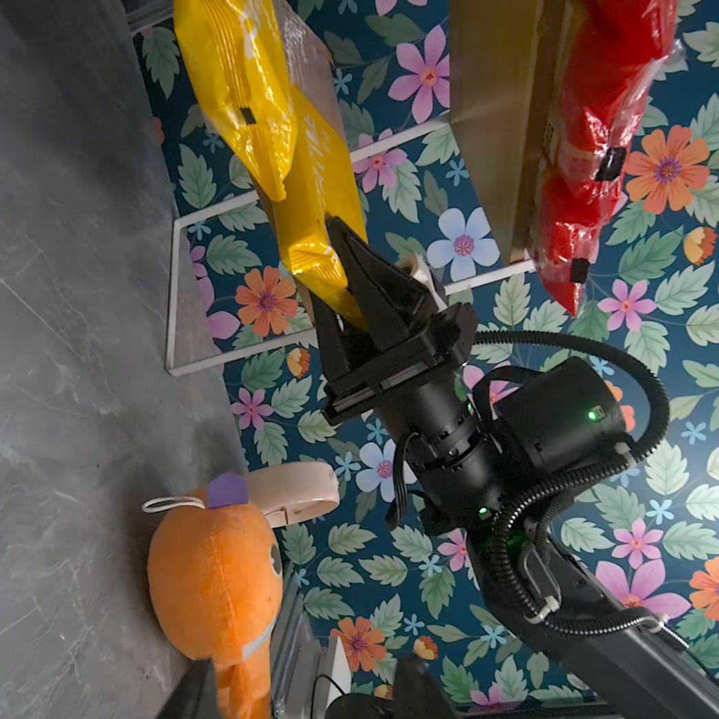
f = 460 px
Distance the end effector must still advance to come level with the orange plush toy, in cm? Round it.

17 cm.

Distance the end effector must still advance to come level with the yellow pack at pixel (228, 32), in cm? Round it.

17 cm.

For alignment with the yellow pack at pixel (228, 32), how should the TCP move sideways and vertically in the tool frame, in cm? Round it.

Left by 3 cm; up by 13 cm.

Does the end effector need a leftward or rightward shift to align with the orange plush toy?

Left.

